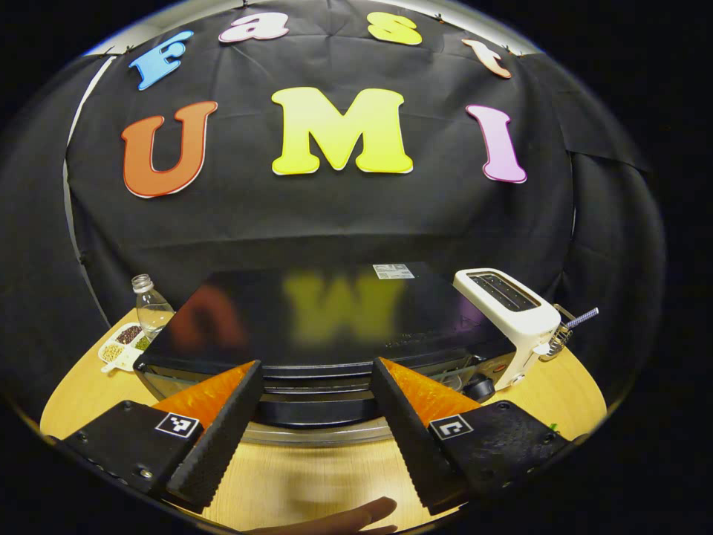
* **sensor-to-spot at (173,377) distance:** 4.6 inches.
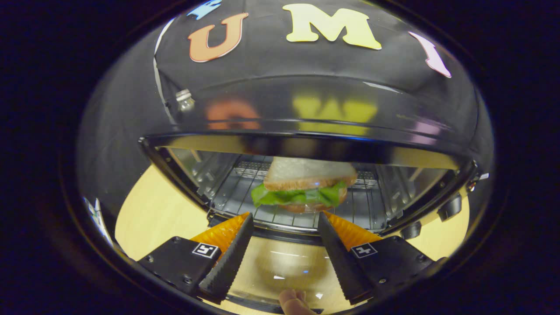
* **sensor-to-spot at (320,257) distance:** 6.6 inches.
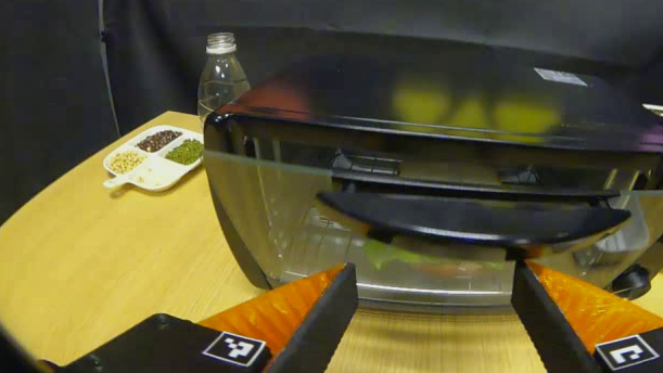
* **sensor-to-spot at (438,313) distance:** 10.1 inches.
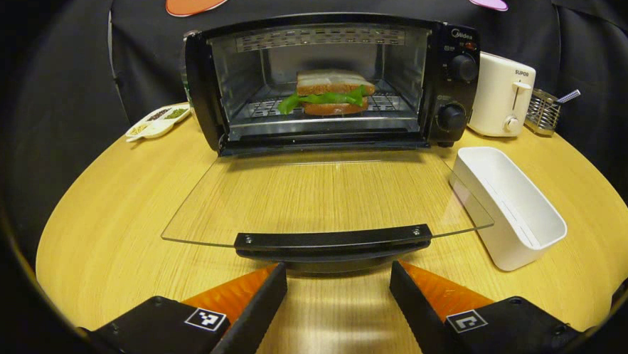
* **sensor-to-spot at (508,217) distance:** 4.9 inches.
